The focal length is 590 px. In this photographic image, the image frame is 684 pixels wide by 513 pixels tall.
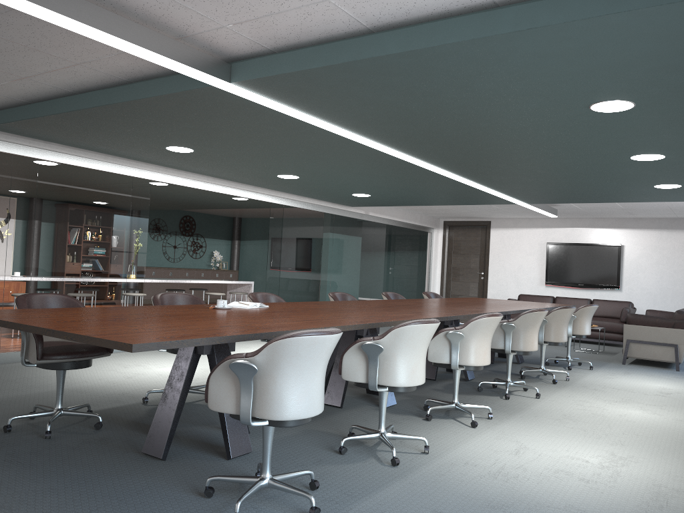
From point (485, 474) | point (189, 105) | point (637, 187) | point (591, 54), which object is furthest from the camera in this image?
point (637, 187)

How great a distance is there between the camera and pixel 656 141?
420cm

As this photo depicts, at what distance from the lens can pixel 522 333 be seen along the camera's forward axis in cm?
496

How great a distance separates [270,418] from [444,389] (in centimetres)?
318

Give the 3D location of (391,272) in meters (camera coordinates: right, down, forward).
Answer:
(0.94, 0.30, 11.16)

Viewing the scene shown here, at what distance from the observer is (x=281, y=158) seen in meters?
5.68

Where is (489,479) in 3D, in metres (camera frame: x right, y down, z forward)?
(0.74, 1.11, 2.96)

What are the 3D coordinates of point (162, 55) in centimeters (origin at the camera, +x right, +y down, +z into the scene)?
(-90, -102, 299)

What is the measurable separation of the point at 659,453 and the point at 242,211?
1133 centimetres

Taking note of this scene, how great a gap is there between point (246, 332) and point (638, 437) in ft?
9.37

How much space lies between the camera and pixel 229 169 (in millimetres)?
6549

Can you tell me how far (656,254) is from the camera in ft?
33.9

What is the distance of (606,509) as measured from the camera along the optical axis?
2.65 meters

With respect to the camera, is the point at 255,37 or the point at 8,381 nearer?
the point at 255,37

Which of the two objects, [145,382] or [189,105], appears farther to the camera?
[145,382]

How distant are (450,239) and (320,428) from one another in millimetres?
9257

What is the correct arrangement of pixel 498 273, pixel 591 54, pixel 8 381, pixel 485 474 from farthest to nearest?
pixel 498 273, pixel 8 381, pixel 485 474, pixel 591 54

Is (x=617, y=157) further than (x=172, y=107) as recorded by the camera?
Yes

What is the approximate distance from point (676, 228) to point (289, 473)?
9.76 m

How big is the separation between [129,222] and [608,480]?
5158 mm

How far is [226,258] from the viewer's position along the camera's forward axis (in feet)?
51.4

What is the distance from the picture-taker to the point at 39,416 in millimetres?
3365

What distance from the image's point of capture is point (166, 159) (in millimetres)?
6072
